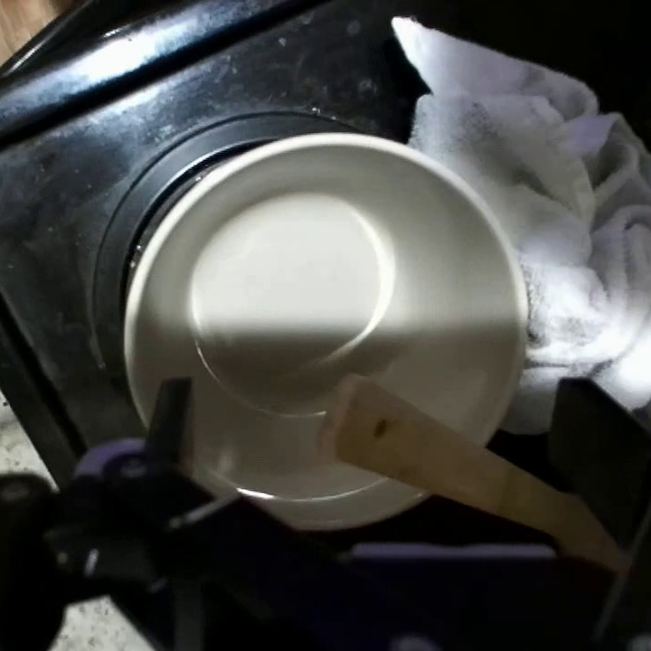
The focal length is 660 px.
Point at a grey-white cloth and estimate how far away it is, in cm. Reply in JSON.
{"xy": [566, 245], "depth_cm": 25.3}
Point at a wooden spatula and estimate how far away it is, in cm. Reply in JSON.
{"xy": [439, 453], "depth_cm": 22.9}
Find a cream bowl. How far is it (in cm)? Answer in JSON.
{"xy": [327, 142], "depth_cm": 23.7}
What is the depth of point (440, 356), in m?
0.303
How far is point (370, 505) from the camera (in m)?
0.274
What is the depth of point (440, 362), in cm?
30.3
